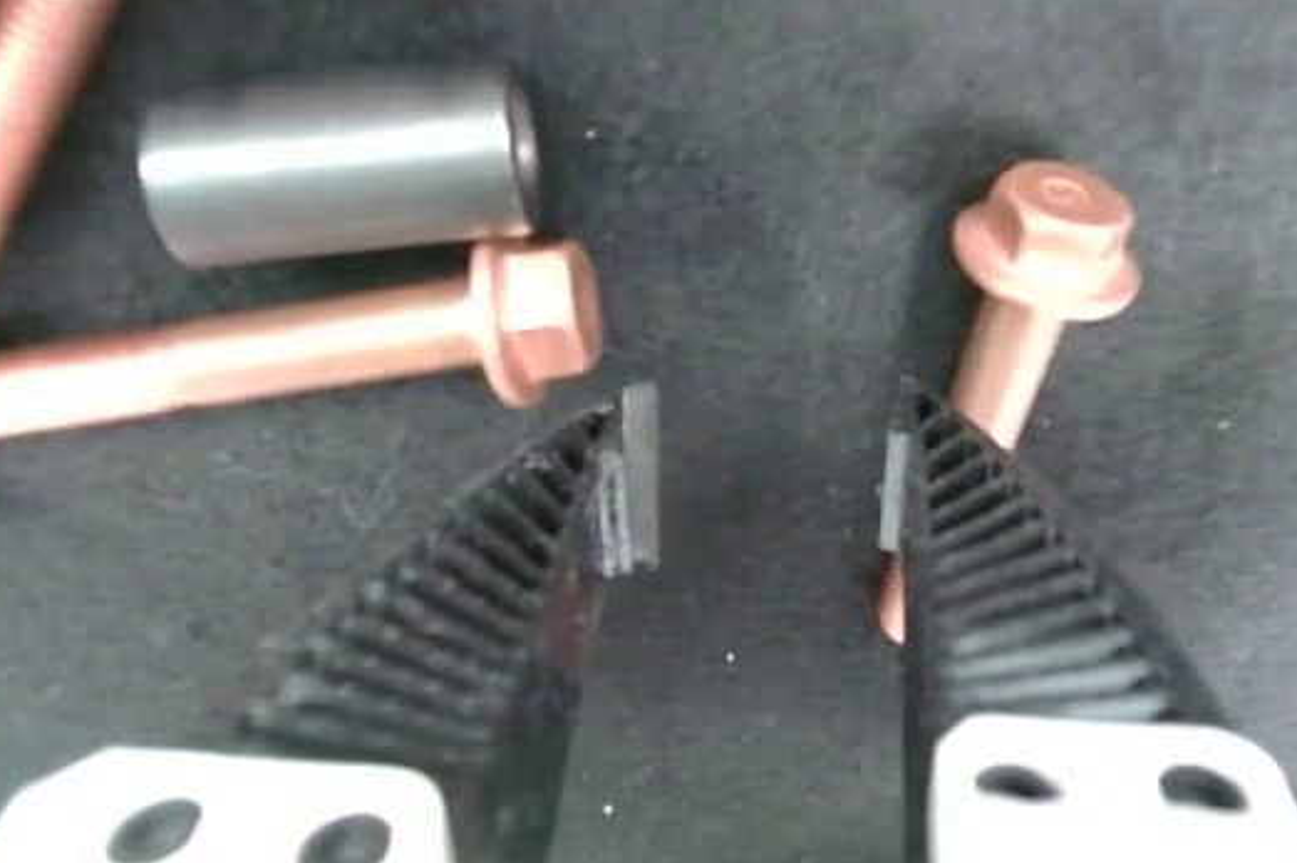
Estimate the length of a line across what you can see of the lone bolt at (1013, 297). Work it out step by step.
Actual span ≈ 2.8 cm
Endpoints: (960, 362), (1107, 184)
Span in pixels = sqrt((1107 - 960)^2 + (362 - 184)^2) = 231 px
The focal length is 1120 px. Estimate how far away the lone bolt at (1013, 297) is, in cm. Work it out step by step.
Distance from the camera = focal length * actual span / span in pixels = 1120 * 2.8 / 231 = 13.6 cm
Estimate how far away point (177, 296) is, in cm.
13.6
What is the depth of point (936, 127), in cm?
12.6
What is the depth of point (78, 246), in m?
0.132
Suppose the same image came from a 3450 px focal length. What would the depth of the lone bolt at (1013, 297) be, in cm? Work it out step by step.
Distance from the camera = focal length * actual span / span in pixels = 3450 * 2.8 / 231 = 41.8 cm
